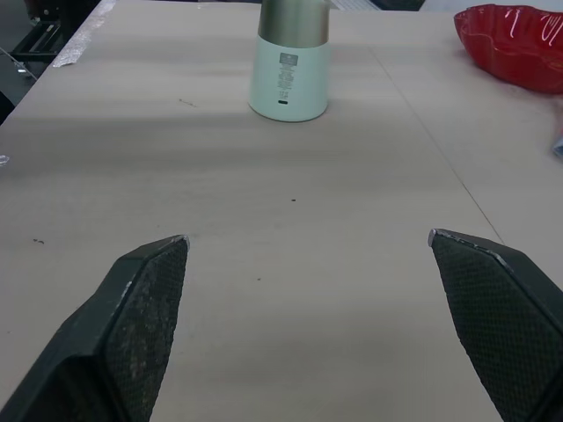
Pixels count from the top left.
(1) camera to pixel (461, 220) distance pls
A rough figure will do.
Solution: ~10 inches
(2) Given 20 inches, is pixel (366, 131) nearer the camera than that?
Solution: yes
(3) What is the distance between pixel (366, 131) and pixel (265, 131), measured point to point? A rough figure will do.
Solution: ~4 inches
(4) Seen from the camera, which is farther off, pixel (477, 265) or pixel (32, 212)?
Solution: pixel (32, 212)
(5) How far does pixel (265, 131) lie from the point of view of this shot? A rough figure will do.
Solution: ~12 inches
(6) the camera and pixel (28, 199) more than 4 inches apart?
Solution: yes
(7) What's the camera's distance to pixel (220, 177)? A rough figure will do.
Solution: ~10 inches
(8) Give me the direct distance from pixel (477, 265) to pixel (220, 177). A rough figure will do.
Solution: ~8 inches
